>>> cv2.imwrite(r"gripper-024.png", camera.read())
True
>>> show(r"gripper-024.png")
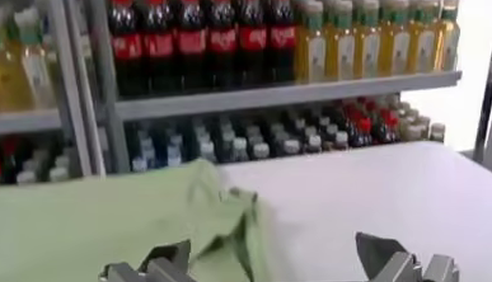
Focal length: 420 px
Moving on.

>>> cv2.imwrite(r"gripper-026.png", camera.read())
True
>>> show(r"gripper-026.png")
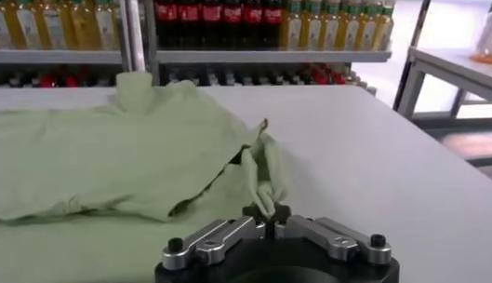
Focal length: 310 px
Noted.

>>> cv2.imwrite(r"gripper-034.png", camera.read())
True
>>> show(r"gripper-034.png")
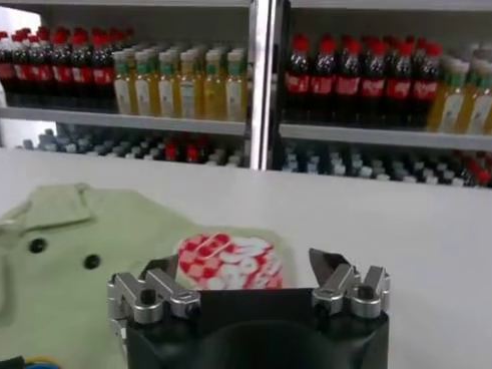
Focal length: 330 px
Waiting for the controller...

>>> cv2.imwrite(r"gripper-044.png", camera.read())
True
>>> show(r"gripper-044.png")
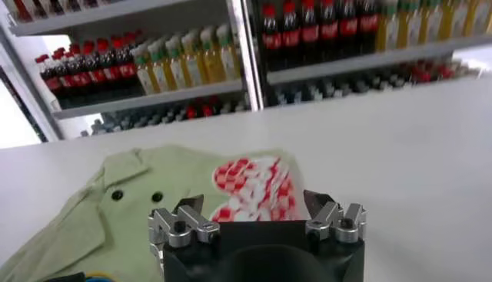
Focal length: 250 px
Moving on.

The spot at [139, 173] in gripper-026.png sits 34 cm from the camera.
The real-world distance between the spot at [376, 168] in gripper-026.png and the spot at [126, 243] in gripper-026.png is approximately 29 cm.
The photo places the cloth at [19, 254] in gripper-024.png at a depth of 34 cm.
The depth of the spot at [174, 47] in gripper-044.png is 93 cm.
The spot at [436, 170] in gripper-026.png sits 38 cm from the camera.
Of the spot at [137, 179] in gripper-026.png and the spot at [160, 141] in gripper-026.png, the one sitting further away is the spot at [160, 141] in gripper-026.png.
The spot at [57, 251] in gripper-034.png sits 33 cm from the camera.
